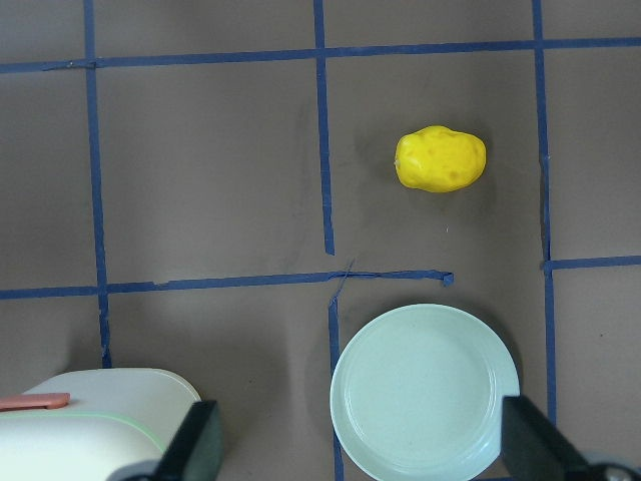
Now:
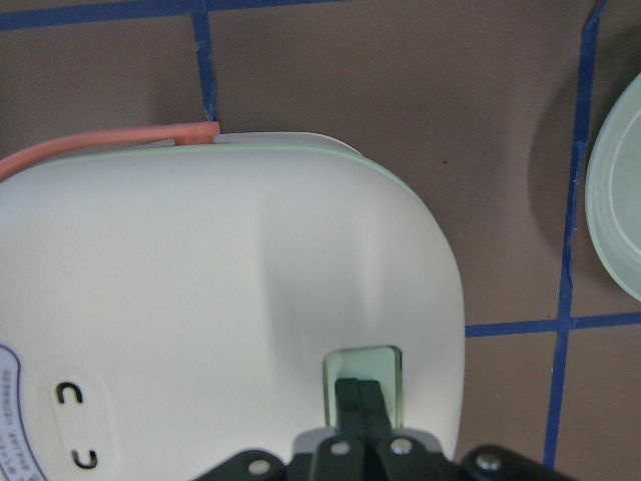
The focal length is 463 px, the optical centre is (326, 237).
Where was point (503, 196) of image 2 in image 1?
[289, 403]
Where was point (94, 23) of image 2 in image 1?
[41, 298]
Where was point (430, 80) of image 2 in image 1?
[238, 333]
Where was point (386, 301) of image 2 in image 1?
out of view
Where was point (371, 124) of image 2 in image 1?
[203, 358]
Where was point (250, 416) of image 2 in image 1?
out of view
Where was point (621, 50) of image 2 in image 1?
[353, 317]
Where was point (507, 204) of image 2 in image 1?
[292, 408]
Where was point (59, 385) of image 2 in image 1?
out of view
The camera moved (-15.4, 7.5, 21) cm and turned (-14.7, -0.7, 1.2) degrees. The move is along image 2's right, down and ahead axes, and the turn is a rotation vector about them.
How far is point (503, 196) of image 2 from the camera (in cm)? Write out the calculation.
In image 1: (289, 403)
Lens distortion: small
Corrected for the turn = (289, 403) rotated by (14.7, 0.7, -1.2) degrees = (299, 278)
Shift in x = 299 − 503 = -204 px
Pixels from centre = 299 − 326 = -27 px
Depth = (focal length × move right − pixels from centre × move ahead) ÷ shift = (463 × (-15.4) − (-27) × 21) ÷ (-204) = (-7130.2 − (-567)) ÷ (-204) = -6563.2 ÷ (-204) = 32.2 cm
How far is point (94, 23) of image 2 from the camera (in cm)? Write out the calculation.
In image 1: (41, 298)
Lens distortion: small
Corrected for the turn = (41, 298) rotated by (14.7, 0.7, -1.2) degrees = (49, 184)
Shift in y = 184 − 23 = 161 px
Pixels from centre = 184 − 237 = -53 px
Depth = (focal length × move down − pixels from centre × move ahead) ÷ shift = (463 × 7.5 − (-53) × 21) ÷ 161 = (3472.5 − (-1113)) ÷ 161 = 4585.5 ÷ 161 = 28.5 cm
